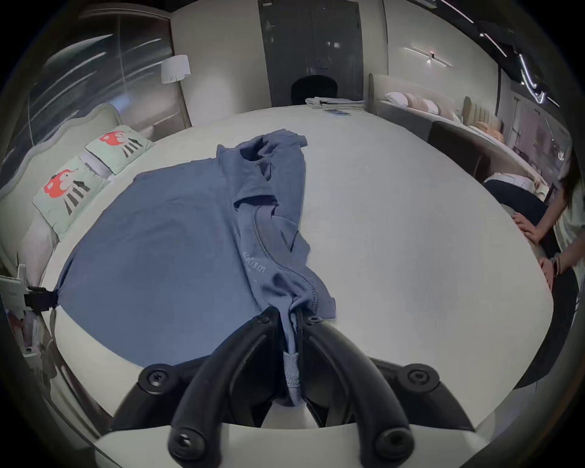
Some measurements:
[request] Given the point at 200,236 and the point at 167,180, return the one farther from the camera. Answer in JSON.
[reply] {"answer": "point at 167,180"}
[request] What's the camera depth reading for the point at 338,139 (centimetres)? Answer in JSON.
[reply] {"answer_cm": 36.9}
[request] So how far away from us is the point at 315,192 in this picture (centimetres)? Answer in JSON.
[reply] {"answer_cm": 22.3}
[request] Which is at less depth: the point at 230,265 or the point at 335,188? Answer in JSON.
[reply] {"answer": "point at 230,265"}
